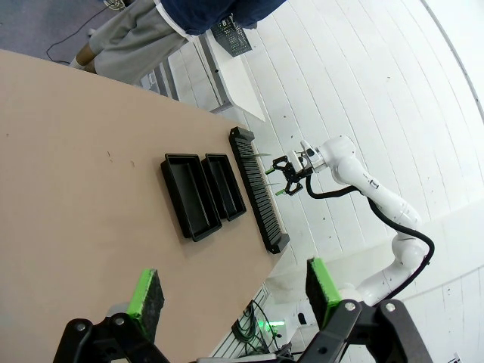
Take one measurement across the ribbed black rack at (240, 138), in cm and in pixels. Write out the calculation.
Physical size ≈ 47.7 cm
Edge pixels: (237, 127), (280, 251)
Apparent size = √((280 − 237)² + (251 − 127)²) = 131 px
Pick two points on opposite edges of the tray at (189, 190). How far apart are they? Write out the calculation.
Physical size ≈ 18.9 cm
Edge pixels: (177, 154), (205, 237)
Apparent size = √((205 − 177)² + (237 − 154)²) = 88 px
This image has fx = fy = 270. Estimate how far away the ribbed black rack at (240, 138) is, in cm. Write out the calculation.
Distance from the camera = focal length × physical size / apparent size = 270 × 47.7 / 131 = 98.3 cm
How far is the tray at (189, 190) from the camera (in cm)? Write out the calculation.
Distance from the camera = focal length × physical size / apparent size = 270 × 18.9 / 88 = 58.0 cm
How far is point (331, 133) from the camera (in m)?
2.015
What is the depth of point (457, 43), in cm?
150.5
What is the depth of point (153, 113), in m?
0.593
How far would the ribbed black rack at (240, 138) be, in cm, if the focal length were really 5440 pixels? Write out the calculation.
Distance from the camera = focal length × physical size / apparent size = 5440 × 47.7 / 131 = 1980.8 cm
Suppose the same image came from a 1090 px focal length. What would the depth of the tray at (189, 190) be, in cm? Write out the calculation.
Distance from the camera = focal length × physical size / apparent size = 1090 × 18.9 / 88 = 234.1 cm
